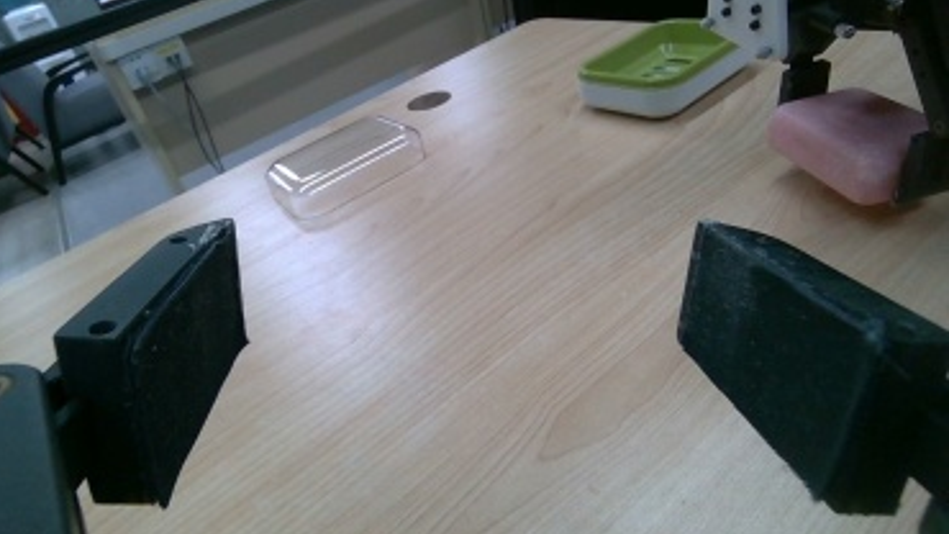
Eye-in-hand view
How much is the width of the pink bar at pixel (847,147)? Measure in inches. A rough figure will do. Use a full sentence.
In reality, the pink bar at pixel (847,147) is 3 inches wide.

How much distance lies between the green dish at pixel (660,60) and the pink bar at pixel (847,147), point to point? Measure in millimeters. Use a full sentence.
The distance of the green dish at pixel (660,60) from the pink bar at pixel (847,147) is about 266 millimeters.

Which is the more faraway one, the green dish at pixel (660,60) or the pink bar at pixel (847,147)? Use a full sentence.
Depth comparison of the green dish at pixel (660,60) and the pink bar at pixel (847,147): the farther is the green dish.

